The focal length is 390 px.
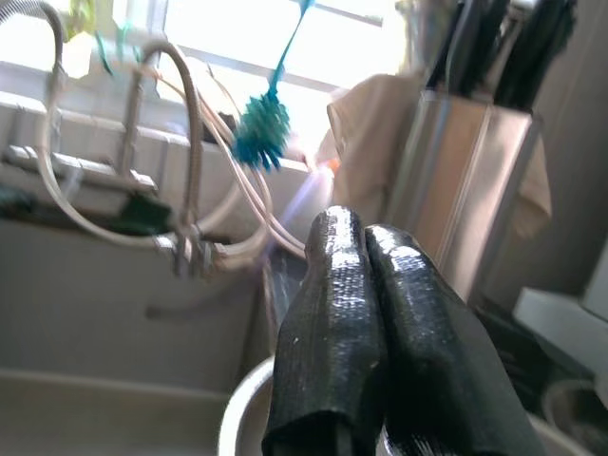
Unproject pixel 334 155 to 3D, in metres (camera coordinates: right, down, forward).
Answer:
(0.045, -0.092, 0.534)

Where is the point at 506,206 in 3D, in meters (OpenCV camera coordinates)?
(0.192, -0.014, 0.356)

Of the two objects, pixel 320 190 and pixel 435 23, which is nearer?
pixel 435 23

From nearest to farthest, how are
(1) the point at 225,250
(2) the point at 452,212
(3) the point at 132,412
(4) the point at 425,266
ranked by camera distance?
(4) the point at 425,266
(2) the point at 452,212
(1) the point at 225,250
(3) the point at 132,412

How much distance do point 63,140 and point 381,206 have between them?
421 mm

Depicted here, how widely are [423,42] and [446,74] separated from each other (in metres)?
0.084

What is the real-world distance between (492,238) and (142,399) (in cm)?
49.4

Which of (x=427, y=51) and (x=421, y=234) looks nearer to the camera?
(x=421, y=234)

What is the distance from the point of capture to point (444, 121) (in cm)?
34.6

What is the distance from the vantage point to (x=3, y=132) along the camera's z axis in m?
0.494

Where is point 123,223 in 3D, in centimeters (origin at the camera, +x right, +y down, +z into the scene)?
(-23.0, 0.3, 48.7)

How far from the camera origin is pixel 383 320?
6.3 cm

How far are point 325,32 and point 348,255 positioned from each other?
587mm

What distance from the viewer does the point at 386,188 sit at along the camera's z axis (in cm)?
41.3

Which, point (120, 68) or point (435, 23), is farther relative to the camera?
point (120, 68)

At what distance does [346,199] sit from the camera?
446mm

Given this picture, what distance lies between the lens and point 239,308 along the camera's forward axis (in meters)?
0.526

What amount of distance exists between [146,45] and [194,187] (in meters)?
0.199

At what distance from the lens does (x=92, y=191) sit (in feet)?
1.602

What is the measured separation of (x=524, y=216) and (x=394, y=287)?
1.584 ft

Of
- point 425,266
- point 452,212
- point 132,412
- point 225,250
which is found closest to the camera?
point 425,266

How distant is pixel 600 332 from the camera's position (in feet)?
1.486

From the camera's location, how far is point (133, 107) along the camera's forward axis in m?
0.473
